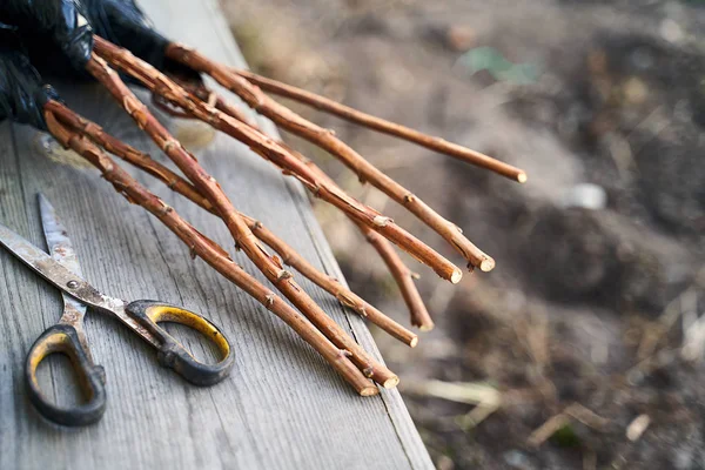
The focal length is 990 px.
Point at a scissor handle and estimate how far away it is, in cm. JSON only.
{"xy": [175, 348], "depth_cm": 51.7}
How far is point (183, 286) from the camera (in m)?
0.572
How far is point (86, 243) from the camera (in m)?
0.583
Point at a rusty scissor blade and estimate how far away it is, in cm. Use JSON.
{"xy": [60, 252], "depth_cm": 56.6}
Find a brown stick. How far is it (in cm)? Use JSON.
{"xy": [253, 223], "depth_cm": 58.8}
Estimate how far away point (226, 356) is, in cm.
53.1
